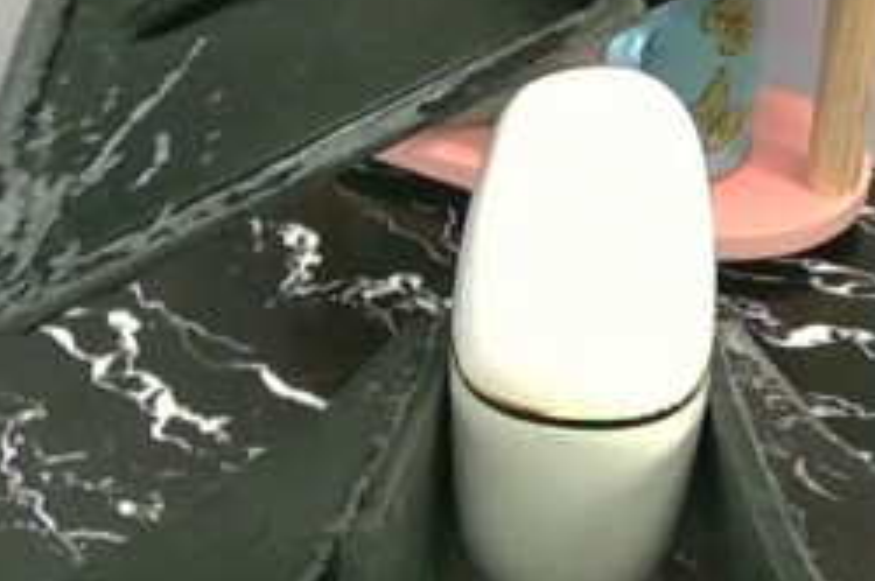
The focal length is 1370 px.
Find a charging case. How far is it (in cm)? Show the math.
Pixel: (589, 246)
Edges: (451, 336), (713, 353)
Span in pixels = √((713 − 451)² + (353 − 336)²) = 263 px
Physical span ≈ 2.2 cm
Distance from the camera = focal length × physical span ÷ span in pixels = 1370 × 2.2 ÷ 263 = 11.5 cm
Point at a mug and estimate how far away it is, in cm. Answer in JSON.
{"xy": [698, 43], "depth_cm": 68.3}
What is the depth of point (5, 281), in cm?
14.8
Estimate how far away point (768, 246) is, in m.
0.706
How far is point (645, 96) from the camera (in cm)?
13.4
